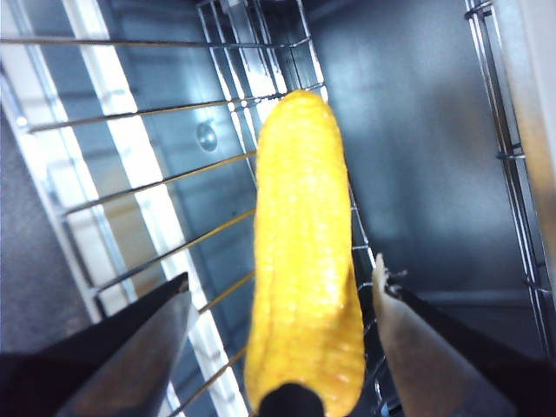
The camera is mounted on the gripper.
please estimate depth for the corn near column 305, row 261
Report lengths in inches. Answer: Somewhere near 5.4in.
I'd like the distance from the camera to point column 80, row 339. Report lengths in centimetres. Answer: That's 8.6cm.
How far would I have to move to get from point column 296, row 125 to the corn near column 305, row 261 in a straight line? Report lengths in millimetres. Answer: Around 54mm.
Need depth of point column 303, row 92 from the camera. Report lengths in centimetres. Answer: Point column 303, row 92 sits about 16.6cm away.
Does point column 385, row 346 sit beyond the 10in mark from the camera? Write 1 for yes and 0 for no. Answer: 0
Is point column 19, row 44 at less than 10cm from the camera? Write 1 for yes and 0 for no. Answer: 0
